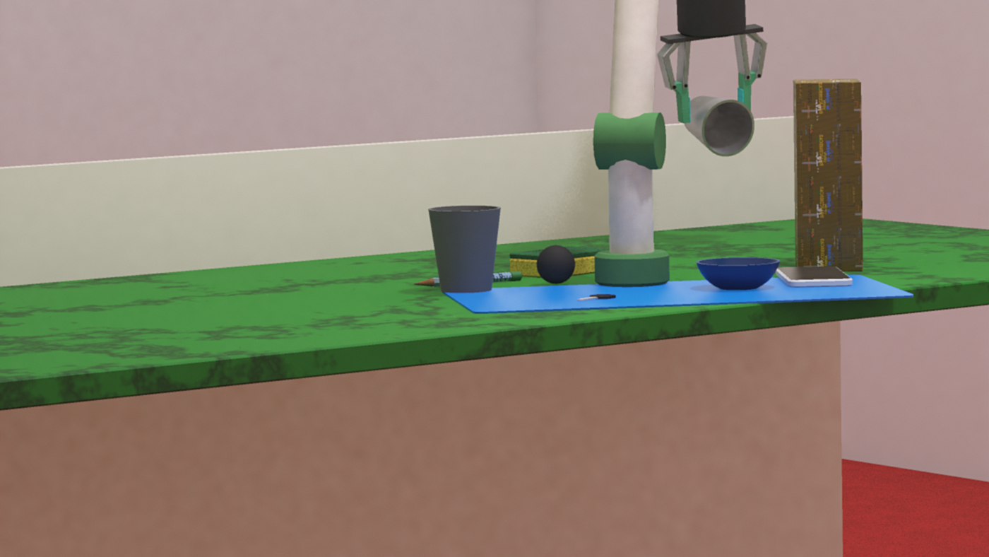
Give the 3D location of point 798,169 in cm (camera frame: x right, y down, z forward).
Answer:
(34.2, -12.2, 416.5)

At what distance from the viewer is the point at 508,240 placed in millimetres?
4606

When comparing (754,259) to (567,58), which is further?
(567,58)

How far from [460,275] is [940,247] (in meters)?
0.723

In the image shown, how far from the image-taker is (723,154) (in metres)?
4.472

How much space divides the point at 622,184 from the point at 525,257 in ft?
0.644

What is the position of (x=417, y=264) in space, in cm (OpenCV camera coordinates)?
(-9.0, -1.7, 436.4)

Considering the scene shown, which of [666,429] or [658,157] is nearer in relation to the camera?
[658,157]

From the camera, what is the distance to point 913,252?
14.371 feet

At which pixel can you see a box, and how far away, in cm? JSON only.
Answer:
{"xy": [828, 173], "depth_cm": 416.5}

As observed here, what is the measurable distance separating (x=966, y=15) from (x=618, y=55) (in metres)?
2.949

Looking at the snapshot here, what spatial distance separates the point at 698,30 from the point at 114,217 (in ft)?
2.414

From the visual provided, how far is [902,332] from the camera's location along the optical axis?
7.102 metres

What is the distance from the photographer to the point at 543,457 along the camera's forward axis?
183.49 inches

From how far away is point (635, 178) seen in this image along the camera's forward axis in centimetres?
403.5

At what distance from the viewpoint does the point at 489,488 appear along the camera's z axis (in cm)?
461.5

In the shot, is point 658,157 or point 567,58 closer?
point 658,157

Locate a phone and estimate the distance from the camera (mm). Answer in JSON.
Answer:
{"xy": [814, 276], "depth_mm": 4024}

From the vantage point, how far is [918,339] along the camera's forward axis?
706.9 cm
